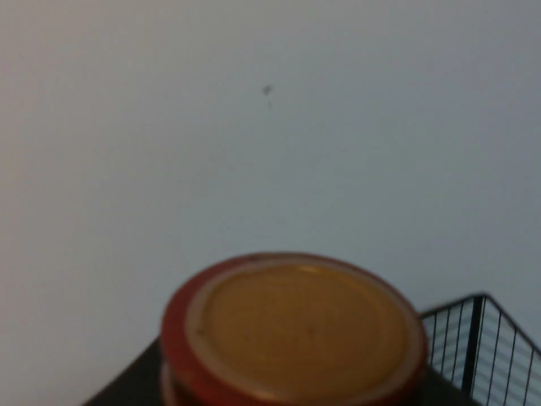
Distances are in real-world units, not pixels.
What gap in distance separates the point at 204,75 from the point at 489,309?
0.951 feet

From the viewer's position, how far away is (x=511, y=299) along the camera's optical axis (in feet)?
1.327

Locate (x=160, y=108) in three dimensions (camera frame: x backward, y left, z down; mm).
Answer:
(-196, 42, -36)

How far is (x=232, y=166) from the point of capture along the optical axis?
22.3 centimetres

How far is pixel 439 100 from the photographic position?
28.0 cm

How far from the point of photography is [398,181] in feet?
0.938

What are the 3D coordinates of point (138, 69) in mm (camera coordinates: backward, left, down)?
(-186, 48, -49)

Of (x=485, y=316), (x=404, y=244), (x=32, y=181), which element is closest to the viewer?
(x=32, y=181)

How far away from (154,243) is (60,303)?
4.3 centimetres

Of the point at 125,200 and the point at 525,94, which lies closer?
the point at 125,200

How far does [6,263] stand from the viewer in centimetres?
18.4

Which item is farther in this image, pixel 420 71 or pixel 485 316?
pixel 485 316

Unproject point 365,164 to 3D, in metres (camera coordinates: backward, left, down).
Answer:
(-0.267, -0.050, -0.020)

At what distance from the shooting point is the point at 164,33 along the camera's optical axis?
0.187 m

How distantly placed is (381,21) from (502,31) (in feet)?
0.307

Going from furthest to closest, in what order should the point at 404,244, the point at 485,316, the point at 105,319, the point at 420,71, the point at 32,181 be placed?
1. the point at 485,316
2. the point at 404,244
3. the point at 420,71
4. the point at 105,319
5. the point at 32,181

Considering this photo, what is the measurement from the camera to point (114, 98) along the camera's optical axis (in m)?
0.185

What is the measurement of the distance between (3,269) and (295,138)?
13.1 centimetres

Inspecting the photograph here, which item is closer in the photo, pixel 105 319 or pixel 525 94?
pixel 105 319

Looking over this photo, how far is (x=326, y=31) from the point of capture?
0.738ft

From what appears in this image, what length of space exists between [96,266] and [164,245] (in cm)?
2.9

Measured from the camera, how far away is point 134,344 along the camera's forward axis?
0.226 meters

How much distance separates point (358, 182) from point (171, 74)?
4.71 inches
